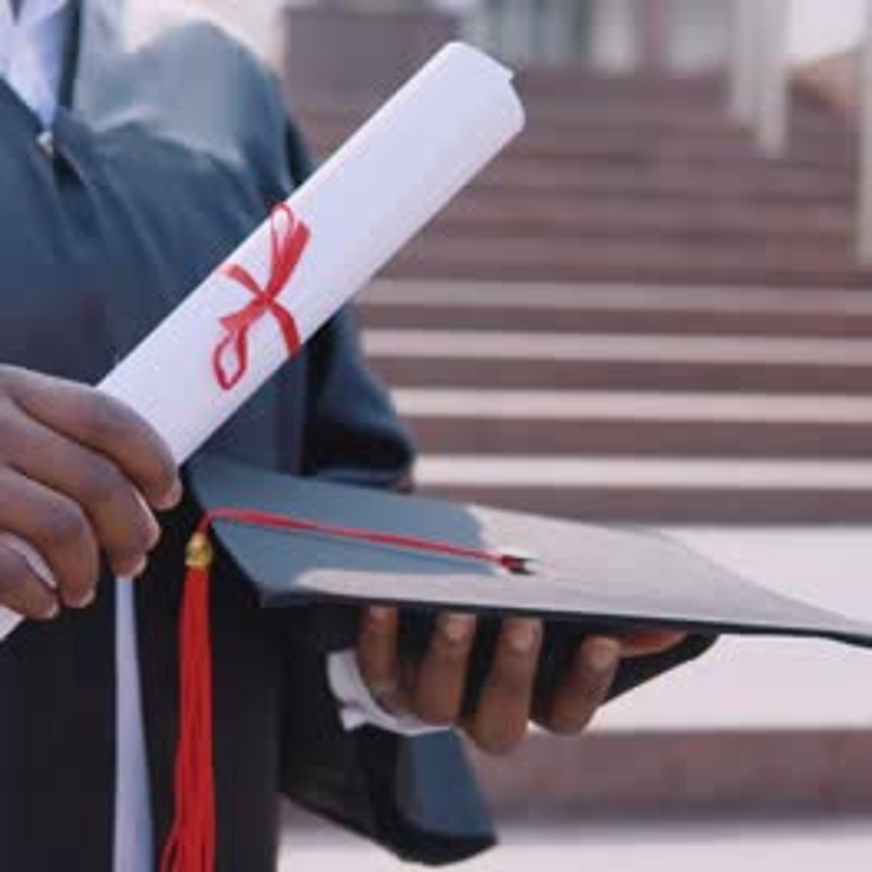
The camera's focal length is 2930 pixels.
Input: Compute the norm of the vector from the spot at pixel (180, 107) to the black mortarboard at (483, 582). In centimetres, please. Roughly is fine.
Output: My estimate is 30 cm.
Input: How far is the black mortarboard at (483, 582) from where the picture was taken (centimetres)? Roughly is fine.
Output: The black mortarboard at (483, 582) sits about 114 cm away.
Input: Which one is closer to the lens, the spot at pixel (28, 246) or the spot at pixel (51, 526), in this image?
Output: That's the spot at pixel (51, 526).
